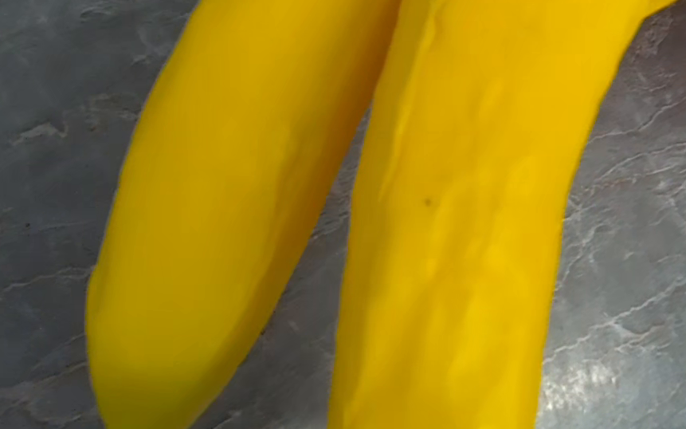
Q: How far is the spot at (67,26) from where the picture was taken? (in inches) Return JSON.
A: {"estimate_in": 7.0}
Q: What depth would a depth sensor at the camera report for the spot at (596,1)? (in inches) Return JSON.
A: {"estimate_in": 2.4}
Q: Could you estimate how far the spot at (27,154) is from the camera? (in inches) Return JSON.
A: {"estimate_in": 6.9}
Q: Farther one, the spot at (69,327) or the spot at (579,78)? Return JSON.
A: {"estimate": "spot at (69,327)"}
Q: What is the depth value of the spot at (76,413)? (in inches) Return JSON.
A: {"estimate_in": 6.8}
Q: Now find how far the spot at (76,413) is from the spot at (69,327). (in inches) Return JSON.
A: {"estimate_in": 1.0}
Q: How far is the spot at (9,315) from me, looking through this camera? (in inches) Return JSON.
A: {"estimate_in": 6.8}
